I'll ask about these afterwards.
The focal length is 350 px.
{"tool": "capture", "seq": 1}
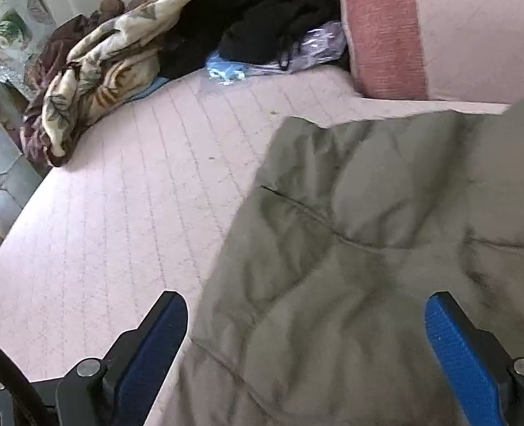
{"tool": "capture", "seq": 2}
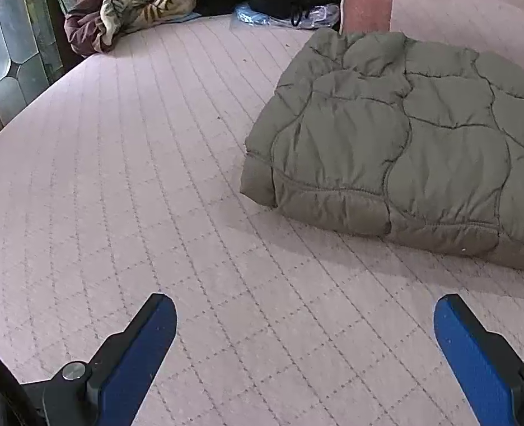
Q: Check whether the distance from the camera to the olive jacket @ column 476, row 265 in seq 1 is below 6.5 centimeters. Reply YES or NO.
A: NO.
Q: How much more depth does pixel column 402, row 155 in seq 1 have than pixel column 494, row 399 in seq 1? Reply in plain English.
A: About 11.5 centimeters.
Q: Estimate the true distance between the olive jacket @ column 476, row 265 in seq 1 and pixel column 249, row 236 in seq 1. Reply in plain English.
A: Close to 11.6 centimeters.
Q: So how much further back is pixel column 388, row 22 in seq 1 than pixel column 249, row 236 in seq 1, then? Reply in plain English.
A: The gap is 19.0 centimeters.
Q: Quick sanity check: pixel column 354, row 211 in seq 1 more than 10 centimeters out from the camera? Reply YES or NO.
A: YES.
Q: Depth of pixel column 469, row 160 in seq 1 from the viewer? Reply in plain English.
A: It's roughly 15.8 centimeters from the lens.
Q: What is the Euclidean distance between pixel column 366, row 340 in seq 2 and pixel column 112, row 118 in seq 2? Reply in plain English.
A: Approximately 46.0 centimeters.
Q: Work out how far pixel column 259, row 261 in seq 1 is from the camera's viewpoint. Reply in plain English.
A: I'd estimate 17.3 centimeters.
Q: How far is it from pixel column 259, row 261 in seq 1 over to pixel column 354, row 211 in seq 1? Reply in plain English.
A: My estimate is 5.6 centimeters.
